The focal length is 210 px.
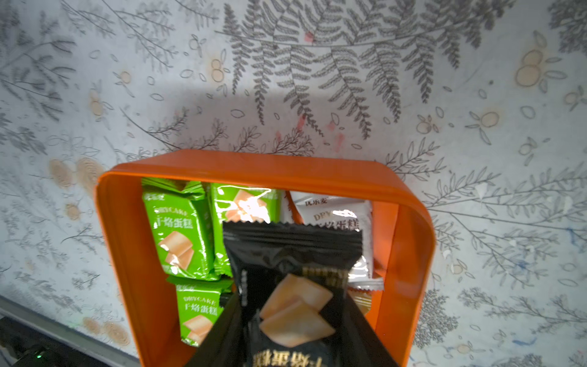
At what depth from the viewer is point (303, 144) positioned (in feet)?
0.477

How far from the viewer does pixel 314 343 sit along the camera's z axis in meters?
0.069

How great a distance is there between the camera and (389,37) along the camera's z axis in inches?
4.60

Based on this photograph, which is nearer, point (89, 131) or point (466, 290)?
point (466, 290)

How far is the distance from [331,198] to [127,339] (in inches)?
12.78

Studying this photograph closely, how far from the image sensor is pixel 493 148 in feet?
0.400

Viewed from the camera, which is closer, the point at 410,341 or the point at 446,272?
the point at 410,341

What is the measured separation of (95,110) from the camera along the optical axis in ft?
0.572

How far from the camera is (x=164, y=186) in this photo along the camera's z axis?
14.1 centimetres

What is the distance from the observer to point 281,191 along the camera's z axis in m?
0.131

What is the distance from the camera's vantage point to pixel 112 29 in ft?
0.493

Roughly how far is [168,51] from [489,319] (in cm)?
29.7

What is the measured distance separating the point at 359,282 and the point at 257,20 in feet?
0.585

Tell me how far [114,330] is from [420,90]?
409 millimetres

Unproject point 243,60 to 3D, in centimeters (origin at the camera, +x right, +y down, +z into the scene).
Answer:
(-3.1, -7.6, 13.7)

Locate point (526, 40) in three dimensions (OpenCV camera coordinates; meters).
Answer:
(0.121, -0.068, 0.105)
